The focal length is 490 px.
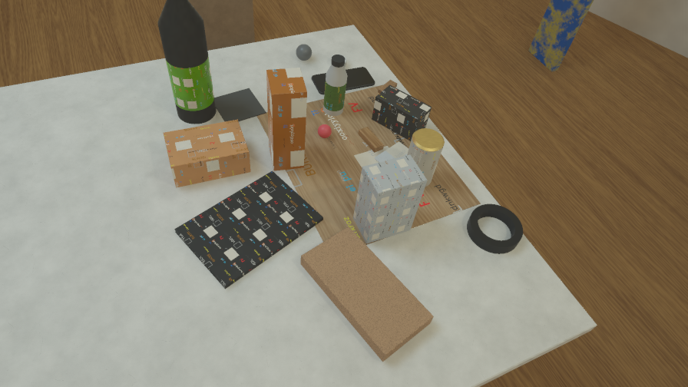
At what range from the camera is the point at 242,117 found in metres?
1.150

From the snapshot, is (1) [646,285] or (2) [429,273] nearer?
(2) [429,273]

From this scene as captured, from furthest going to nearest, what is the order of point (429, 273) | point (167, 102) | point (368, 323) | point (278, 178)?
point (167, 102)
point (278, 178)
point (429, 273)
point (368, 323)

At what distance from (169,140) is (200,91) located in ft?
0.448

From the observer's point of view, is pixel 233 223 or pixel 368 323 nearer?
pixel 368 323

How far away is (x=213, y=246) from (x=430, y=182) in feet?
1.554

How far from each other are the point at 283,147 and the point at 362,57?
48.0 cm

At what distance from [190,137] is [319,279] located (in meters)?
0.407

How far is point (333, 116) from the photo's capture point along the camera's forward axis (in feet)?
3.895

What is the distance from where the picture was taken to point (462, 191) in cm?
107.1

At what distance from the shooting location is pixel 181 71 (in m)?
1.015

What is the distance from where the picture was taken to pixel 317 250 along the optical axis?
903mm

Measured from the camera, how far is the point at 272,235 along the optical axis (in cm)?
94.0

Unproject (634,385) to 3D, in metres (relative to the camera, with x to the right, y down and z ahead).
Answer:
(0.957, 0.634, 1.614)

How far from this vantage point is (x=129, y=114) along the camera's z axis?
112.7cm

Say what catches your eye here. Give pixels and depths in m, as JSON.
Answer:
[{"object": "box", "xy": [286, 117], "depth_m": 0.948}, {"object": "can", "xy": [426, 150], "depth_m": 0.972}]

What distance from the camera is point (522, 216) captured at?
6.663 feet

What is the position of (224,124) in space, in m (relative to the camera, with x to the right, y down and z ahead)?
(-0.255, -0.148, 1.045)
